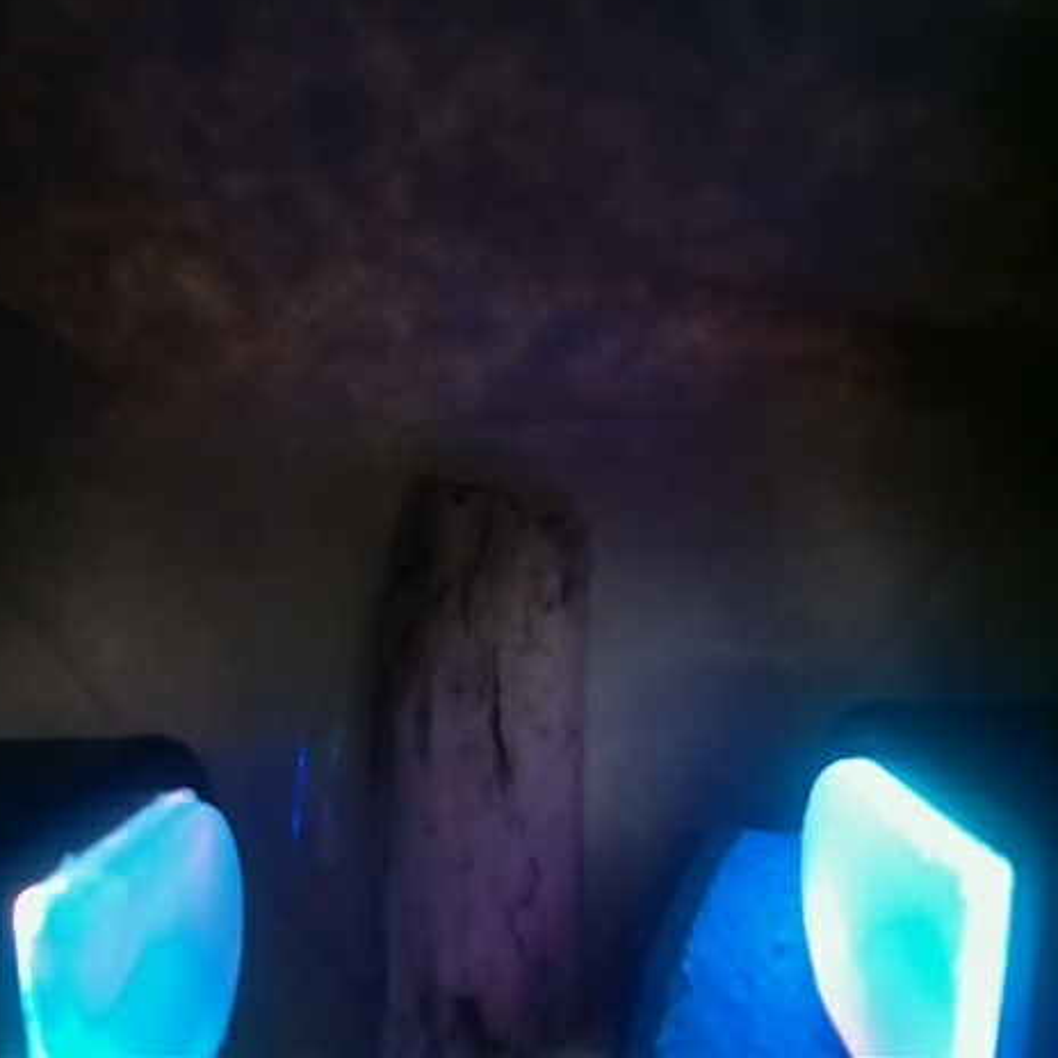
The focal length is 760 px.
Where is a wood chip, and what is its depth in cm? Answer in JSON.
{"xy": [477, 762], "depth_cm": 7.3}
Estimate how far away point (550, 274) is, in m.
0.078
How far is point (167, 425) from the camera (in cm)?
9.3
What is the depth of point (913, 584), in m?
0.086
